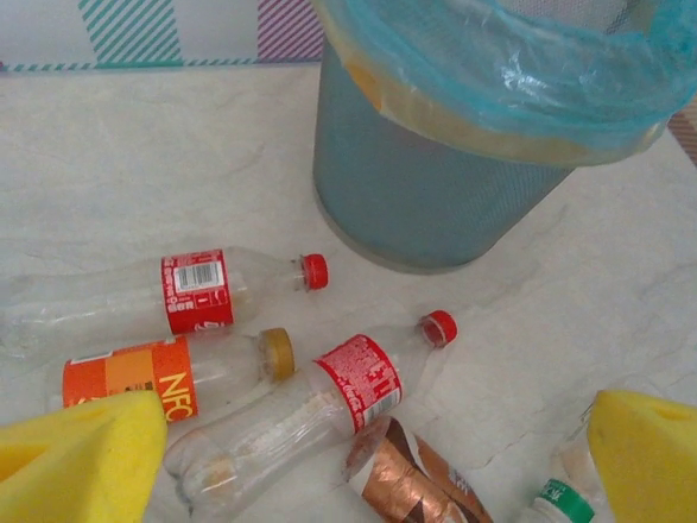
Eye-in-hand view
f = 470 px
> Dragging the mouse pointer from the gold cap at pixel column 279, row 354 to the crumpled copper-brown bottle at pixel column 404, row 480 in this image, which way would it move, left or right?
right
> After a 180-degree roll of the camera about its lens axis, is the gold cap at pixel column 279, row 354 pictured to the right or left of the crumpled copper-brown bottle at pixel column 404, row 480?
right
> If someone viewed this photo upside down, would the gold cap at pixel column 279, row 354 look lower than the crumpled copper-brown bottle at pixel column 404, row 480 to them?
yes
